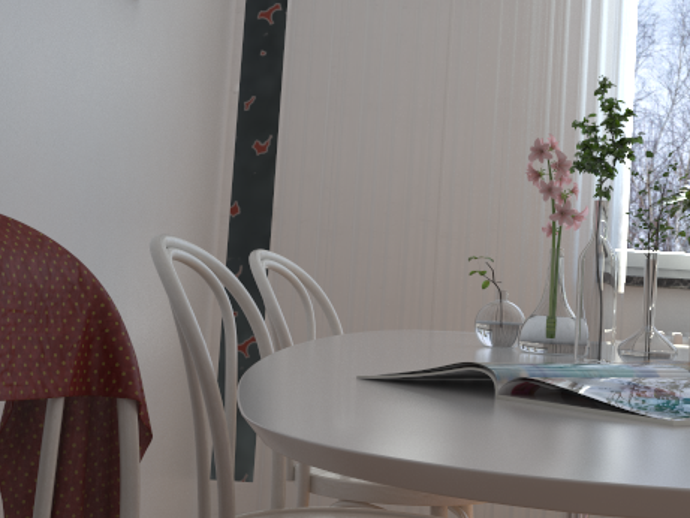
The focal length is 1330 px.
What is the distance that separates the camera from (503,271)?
12.6ft

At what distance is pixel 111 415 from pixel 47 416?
0.13 m

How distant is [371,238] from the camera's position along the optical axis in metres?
3.89

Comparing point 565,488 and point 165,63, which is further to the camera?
point 165,63

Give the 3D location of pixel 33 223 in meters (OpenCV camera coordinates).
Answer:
(-0.52, -0.06, 2.27)

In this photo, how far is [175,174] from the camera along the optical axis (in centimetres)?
334

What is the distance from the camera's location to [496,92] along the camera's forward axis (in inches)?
153

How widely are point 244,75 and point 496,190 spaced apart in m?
0.84

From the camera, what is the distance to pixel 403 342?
222 cm

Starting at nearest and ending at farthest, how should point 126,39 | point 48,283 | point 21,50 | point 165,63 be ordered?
1. point 48,283
2. point 21,50
3. point 126,39
4. point 165,63

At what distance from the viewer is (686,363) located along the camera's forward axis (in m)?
1.57

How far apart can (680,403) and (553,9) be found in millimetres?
2916

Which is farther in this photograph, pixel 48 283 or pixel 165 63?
pixel 165 63

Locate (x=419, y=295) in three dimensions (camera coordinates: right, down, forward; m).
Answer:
(0.22, 0.11, 3.89)

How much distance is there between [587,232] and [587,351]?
2.01 m

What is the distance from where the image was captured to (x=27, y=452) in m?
1.56

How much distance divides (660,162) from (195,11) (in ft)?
5.25

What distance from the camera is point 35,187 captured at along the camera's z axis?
2257 mm

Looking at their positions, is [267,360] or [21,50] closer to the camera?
[267,360]

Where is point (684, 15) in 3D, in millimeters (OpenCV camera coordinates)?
(1090, -779, 4152)

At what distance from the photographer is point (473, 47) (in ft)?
12.8

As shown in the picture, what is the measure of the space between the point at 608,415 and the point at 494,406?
0.31ft

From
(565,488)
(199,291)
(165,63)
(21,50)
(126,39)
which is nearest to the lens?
(565,488)
